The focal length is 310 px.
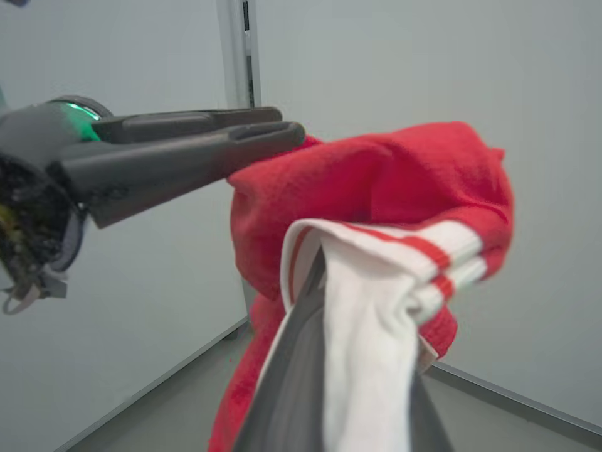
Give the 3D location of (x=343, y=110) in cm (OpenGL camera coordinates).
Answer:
(8.9, 24.2, -63.5)

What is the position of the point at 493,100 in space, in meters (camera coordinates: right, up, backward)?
(0.313, 0.205, -0.467)

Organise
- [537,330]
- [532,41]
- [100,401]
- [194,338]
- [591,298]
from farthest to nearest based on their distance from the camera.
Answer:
[194,338] → [100,401] → [537,330] → [591,298] → [532,41]

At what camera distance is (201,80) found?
616 millimetres

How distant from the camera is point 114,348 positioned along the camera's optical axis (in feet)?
1.995

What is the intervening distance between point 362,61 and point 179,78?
0.343 metres

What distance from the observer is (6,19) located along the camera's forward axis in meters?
0.394

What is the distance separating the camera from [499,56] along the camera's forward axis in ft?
1.452

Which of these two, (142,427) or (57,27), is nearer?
(57,27)

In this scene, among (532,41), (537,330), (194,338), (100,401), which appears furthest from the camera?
(194,338)

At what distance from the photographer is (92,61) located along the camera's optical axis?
47.8 cm

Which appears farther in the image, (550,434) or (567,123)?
(550,434)

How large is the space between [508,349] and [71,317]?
2.625 ft

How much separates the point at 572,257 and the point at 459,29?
41.8 cm

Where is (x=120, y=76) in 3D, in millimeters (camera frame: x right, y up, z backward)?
(-290, 240, -512)

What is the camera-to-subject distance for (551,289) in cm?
49.4

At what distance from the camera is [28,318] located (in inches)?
19.26

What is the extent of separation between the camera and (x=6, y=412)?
0.491m

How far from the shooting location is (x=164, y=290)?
26.15 inches

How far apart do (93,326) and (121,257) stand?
130 mm

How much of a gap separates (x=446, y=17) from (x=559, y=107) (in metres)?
0.225

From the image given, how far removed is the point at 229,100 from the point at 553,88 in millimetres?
594

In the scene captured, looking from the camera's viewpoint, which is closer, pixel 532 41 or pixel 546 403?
pixel 532 41
